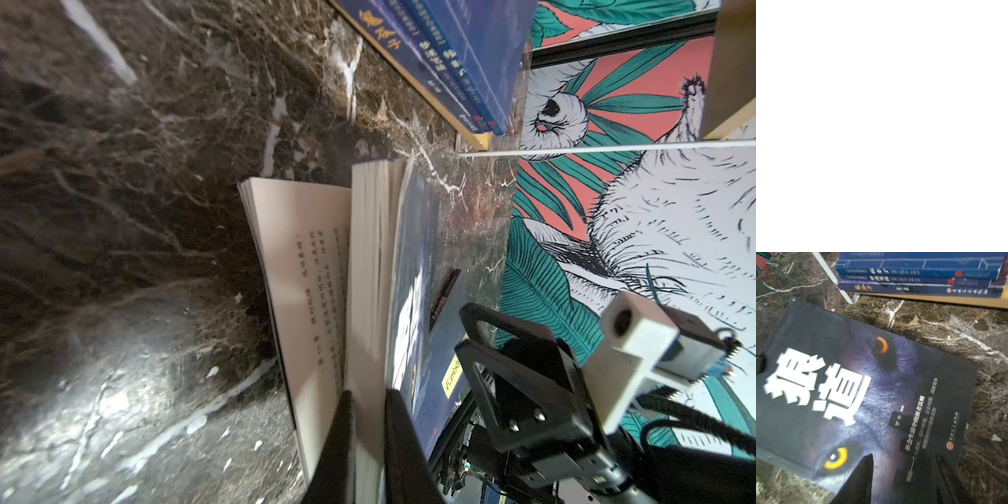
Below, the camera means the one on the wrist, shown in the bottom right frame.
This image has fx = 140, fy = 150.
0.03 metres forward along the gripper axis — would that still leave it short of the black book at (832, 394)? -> Yes.
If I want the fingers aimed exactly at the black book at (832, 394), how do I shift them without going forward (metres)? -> The offset is 0.065 metres to the left and 0.016 metres up.
